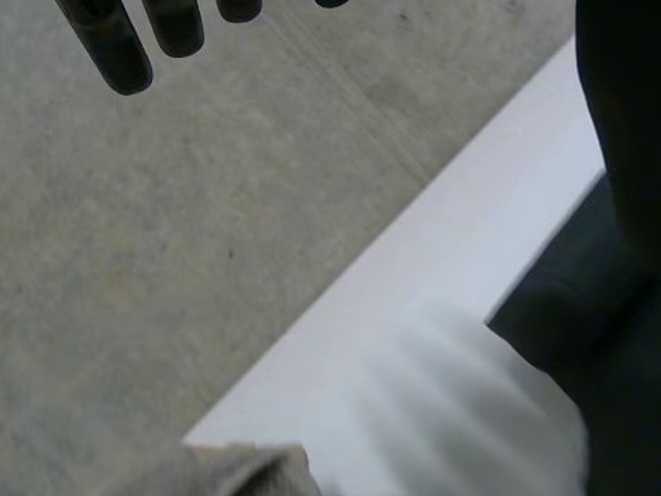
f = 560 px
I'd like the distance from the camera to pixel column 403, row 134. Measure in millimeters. 600
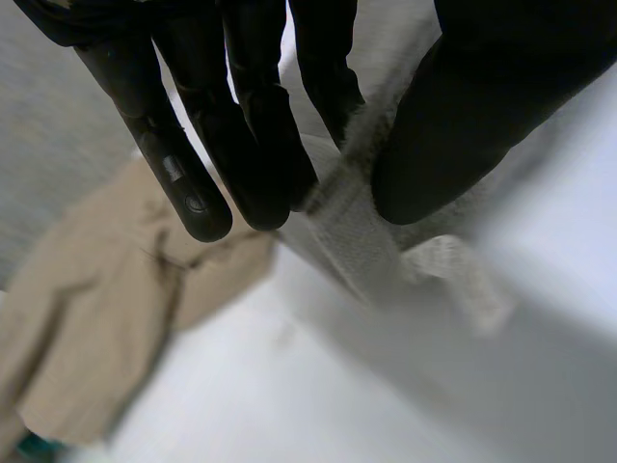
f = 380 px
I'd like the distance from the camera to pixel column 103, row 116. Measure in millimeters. 644
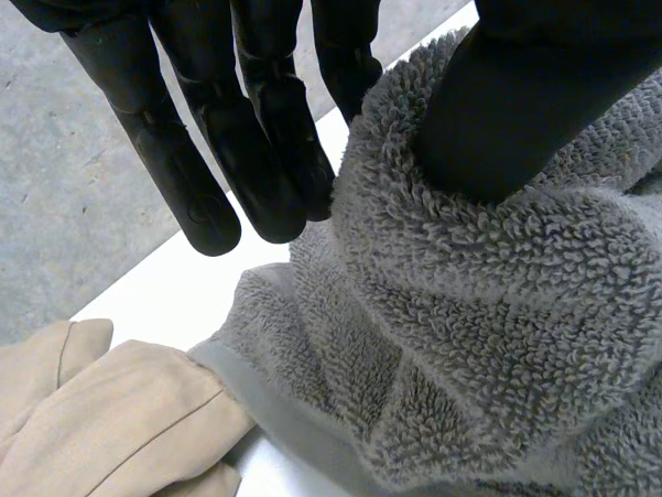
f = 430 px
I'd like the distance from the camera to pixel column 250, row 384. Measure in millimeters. 209
